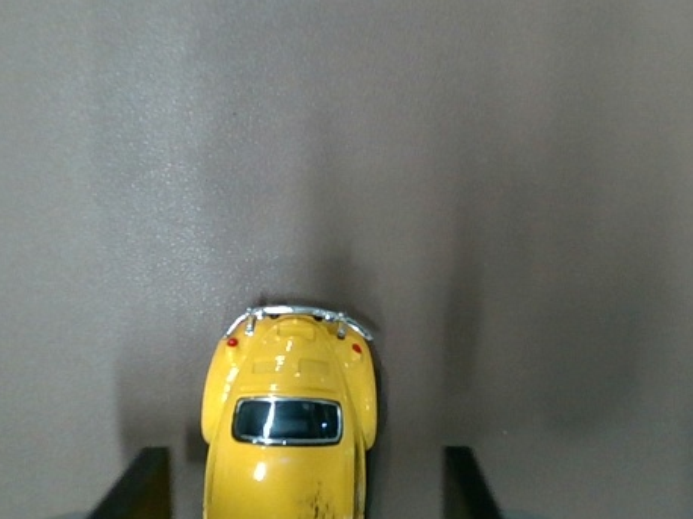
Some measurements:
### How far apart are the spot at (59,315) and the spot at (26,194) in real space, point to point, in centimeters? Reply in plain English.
Between the spot at (59,315) and the spot at (26,194), the distance is 3.5 centimeters.

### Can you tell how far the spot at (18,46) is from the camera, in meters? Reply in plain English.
The range from the camera to the spot at (18,46) is 0.156 meters.

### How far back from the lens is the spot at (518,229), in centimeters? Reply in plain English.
The spot at (518,229) has a depth from the camera of 16.7 centimeters.

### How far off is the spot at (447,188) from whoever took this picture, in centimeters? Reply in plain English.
The depth of the spot at (447,188) is 16.5 centimeters.

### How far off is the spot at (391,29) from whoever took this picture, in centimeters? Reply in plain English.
Measured from the camera, the spot at (391,29) is 15.9 centimeters away.

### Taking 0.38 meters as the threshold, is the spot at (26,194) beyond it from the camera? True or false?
False.

